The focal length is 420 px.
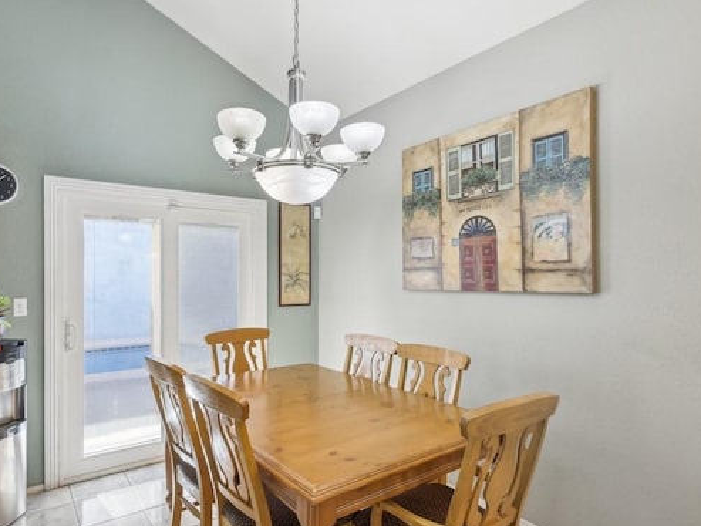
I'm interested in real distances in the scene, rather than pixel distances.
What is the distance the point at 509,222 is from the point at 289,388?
5.16ft

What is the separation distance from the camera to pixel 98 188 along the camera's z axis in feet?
9.52

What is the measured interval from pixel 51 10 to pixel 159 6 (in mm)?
743

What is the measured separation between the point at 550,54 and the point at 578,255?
1112mm

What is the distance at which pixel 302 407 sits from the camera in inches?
79.2

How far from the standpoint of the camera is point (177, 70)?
3.35 m

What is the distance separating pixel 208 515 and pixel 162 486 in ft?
4.18

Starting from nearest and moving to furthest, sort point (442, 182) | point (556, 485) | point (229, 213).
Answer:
point (556, 485) → point (442, 182) → point (229, 213)

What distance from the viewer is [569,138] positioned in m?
2.29

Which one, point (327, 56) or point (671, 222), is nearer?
point (671, 222)

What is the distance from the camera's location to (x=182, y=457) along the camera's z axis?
1982 mm

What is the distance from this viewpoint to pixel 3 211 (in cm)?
258

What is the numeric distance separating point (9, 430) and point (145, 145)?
2.10 meters

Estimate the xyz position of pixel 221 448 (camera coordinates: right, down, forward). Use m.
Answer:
(-0.49, 0.70, 1.55)

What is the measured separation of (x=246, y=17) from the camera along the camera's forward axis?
310cm

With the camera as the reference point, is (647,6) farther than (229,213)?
No

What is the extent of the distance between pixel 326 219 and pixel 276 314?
3.41 feet

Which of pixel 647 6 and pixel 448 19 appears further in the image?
pixel 448 19

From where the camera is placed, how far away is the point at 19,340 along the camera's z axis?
2467 mm

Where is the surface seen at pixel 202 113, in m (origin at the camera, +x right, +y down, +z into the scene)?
(-1.23, -1.24, 3.47)

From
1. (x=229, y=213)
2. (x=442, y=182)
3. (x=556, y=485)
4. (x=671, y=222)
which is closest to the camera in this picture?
(x=671, y=222)

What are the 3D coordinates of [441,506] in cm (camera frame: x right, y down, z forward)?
(36, 97, 168)

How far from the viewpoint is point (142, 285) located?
3.14 metres
